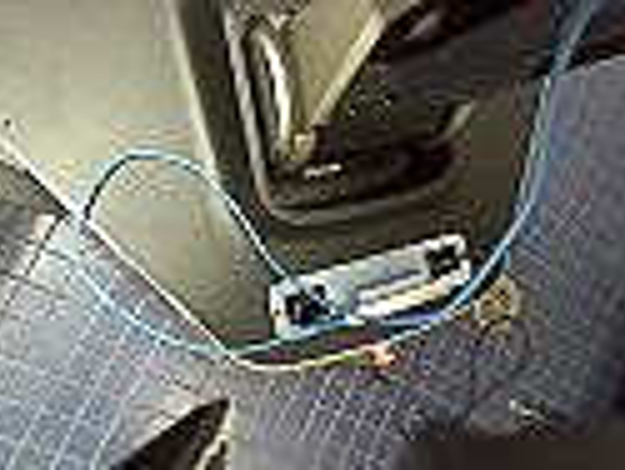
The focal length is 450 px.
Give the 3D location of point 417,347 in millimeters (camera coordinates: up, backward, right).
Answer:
(-220, -884, 203)

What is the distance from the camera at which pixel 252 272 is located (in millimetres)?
388

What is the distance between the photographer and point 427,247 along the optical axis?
0.454 metres

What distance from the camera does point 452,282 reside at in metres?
0.464

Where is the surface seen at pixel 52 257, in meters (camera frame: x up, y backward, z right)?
(-0.032, -0.610, -0.368)

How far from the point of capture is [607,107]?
1.076m

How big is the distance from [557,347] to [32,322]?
106.1cm

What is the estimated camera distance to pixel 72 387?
629mm

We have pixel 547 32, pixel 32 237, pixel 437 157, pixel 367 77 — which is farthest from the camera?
pixel 32 237

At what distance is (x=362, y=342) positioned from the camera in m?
0.422

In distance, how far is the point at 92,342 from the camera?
638mm

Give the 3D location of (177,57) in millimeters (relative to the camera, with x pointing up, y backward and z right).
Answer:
(149, -372, -113)

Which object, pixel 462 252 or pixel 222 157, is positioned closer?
pixel 222 157

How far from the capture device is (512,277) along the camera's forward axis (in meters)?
0.979

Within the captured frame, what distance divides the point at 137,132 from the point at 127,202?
0.191ft

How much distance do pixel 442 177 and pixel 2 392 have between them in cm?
64.0

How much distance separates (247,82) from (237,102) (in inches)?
0.68

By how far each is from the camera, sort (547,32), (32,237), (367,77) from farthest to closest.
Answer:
(32,237) > (367,77) > (547,32)

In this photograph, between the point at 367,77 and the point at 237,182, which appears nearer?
the point at 367,77

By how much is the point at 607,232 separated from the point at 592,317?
204mm

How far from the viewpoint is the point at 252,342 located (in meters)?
0.384

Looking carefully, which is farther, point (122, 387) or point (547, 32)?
point (122, 387)

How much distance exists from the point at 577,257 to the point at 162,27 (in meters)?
1.031
